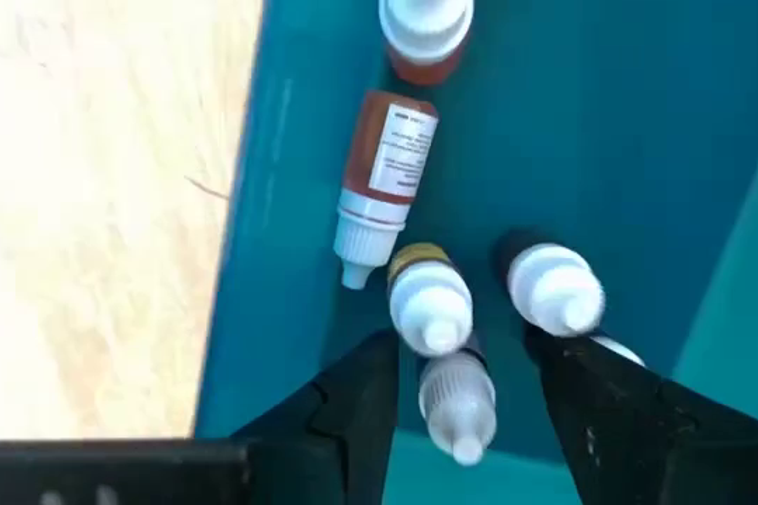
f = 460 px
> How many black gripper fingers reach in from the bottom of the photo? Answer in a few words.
Two fingers.
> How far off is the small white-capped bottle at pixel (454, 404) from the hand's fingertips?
0.024 m
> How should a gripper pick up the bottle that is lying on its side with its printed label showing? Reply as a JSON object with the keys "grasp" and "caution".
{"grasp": "close the fingers across the narrow width of the bottle's body", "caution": "squeeze gently and avoid knocking the bottles nearby"}
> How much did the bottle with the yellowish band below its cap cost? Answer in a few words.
Can't tell from the photo.
